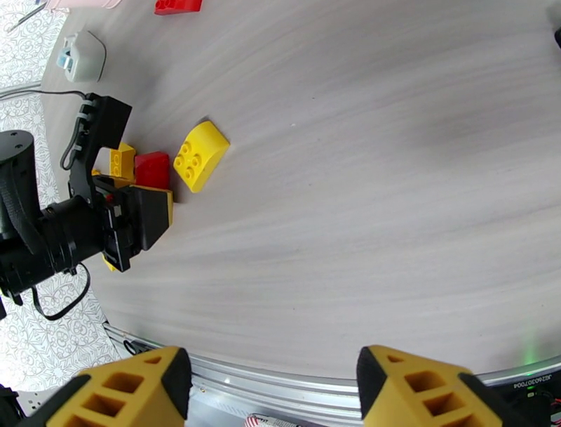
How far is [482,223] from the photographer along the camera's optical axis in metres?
0.154

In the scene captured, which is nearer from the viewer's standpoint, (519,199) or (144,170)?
(519,199)

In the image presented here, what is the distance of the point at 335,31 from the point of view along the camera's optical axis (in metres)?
0.165

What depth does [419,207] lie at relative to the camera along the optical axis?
17.6 centimetres

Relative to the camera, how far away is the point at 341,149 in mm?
193

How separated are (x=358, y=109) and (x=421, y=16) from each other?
0.080 m

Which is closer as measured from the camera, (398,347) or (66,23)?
(398,347)

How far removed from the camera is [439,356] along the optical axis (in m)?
0.194

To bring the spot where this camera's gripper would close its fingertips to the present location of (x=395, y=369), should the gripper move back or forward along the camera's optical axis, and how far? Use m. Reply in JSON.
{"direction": "back", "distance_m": 0.019}

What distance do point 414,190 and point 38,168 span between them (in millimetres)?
864

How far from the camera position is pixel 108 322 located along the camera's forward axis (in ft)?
2.236

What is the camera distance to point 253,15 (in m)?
0.191

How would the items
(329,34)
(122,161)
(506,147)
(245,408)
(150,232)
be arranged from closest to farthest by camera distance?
(506,147)
(329,34)
(150,232)
(122,161)
(245,408)

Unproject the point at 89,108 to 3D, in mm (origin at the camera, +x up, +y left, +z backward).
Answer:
(90, 158, -195)

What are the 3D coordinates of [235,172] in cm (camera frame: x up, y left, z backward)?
(3.7, 3.6, -24.7)

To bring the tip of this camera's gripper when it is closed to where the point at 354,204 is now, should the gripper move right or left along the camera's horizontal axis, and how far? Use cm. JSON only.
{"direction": "right", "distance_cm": 5.0}

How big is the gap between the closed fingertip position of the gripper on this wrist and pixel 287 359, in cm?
22.5

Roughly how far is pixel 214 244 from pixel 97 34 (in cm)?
37.6

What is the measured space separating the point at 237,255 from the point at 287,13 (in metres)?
0.215

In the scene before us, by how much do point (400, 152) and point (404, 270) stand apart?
8.2 cm

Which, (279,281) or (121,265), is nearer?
(121,265)

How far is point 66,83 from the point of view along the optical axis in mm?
414

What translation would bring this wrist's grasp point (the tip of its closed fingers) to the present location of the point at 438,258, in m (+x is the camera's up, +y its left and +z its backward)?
(0.021, -0.107, -0.088)

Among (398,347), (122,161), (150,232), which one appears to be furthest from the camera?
(122,161)

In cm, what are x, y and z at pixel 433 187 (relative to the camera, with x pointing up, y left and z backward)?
(1.8, -9.7, -16.7)

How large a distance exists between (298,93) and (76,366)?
0.845 m

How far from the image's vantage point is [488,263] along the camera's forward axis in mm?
157
